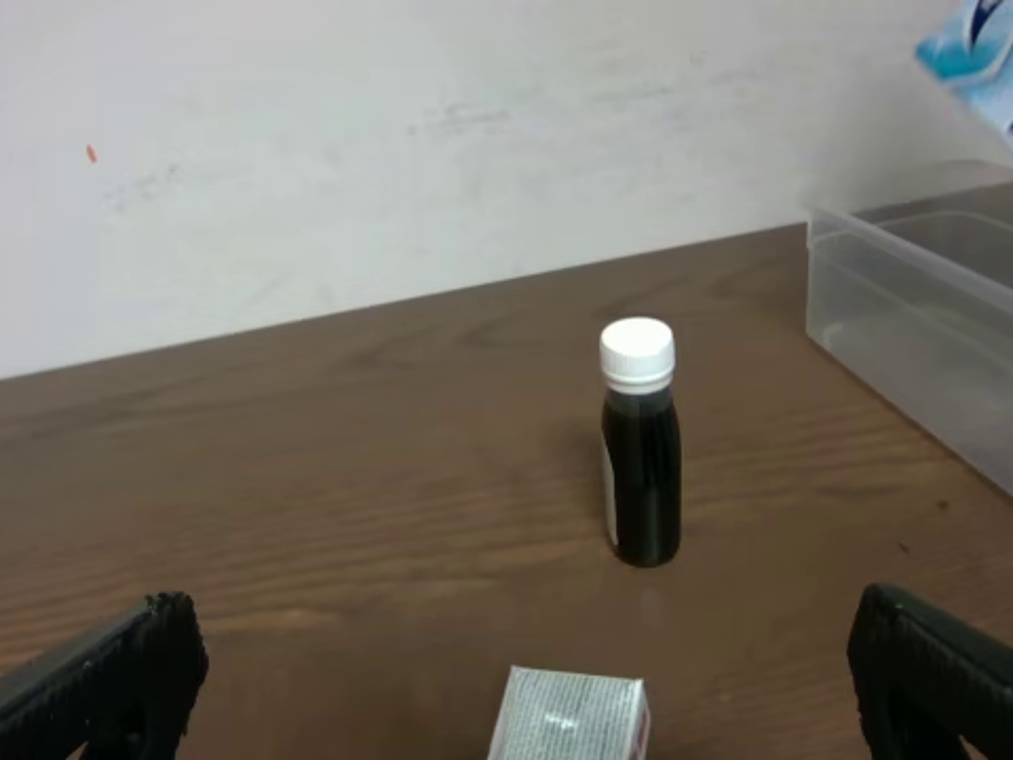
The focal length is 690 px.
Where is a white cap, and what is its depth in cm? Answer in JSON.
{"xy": [638, 338], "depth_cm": 27.7}
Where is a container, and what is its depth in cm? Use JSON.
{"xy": [980, 309], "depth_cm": 31.2}
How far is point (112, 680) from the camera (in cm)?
8.0
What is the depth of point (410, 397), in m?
0.478
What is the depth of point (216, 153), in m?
0.538
